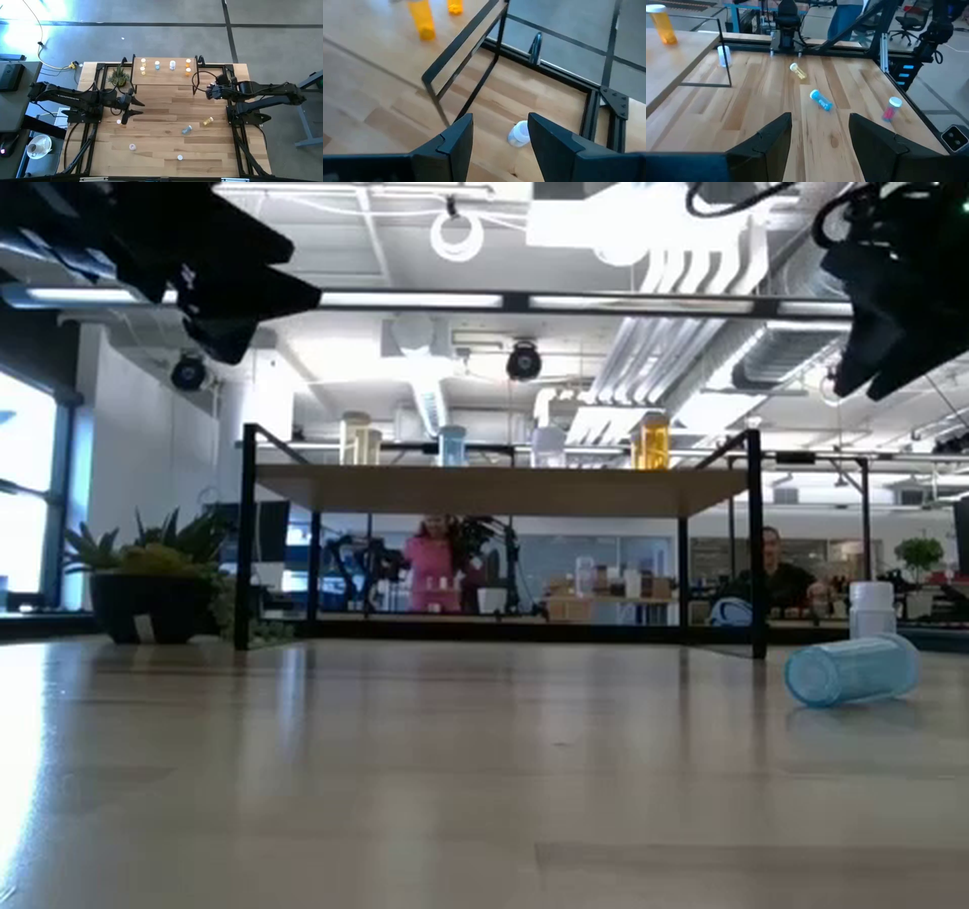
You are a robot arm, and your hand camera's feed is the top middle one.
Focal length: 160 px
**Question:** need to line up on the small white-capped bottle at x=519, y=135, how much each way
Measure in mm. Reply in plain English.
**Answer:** Adjust 38 mm to the right and 99 mm down.

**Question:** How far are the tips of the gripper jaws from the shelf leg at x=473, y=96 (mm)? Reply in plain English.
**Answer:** 238 mm in a straight line.

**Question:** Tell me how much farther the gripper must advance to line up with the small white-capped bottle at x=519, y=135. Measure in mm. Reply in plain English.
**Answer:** Around 120 mm forward.

